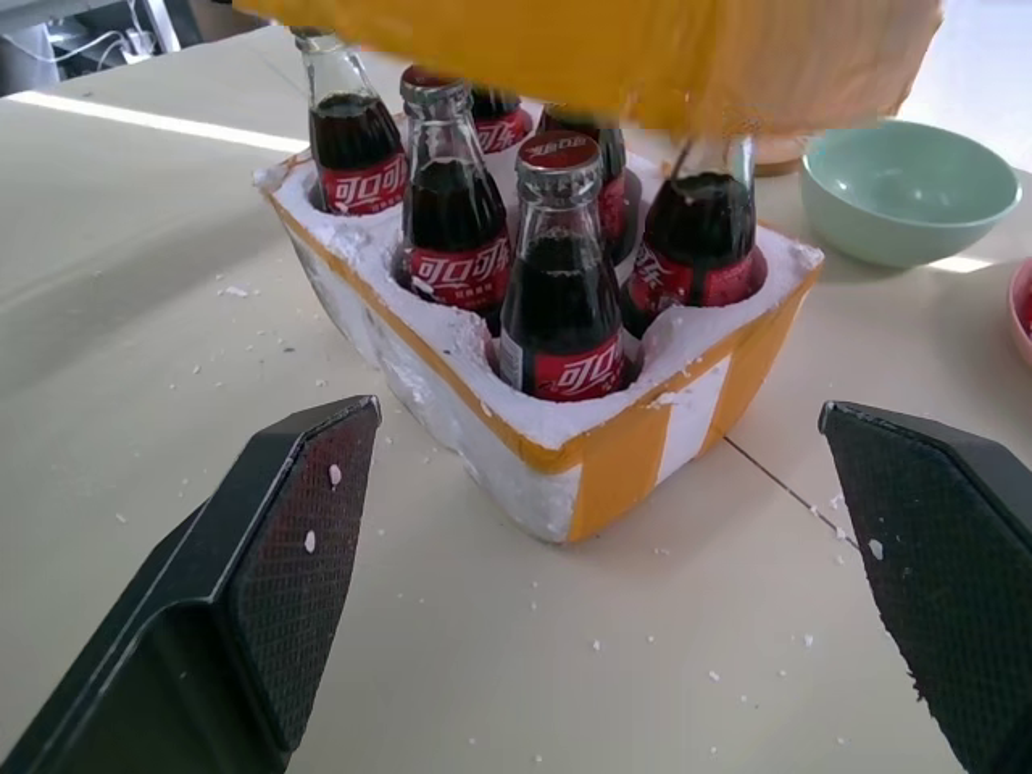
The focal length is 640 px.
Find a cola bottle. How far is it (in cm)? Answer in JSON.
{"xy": [560, 353], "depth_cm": 23.1}
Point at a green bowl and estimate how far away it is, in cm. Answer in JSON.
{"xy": [900, 194], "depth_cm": 45.7}
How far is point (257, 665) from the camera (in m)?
0.061
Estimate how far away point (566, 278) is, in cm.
21.7
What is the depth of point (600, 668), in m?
0.275
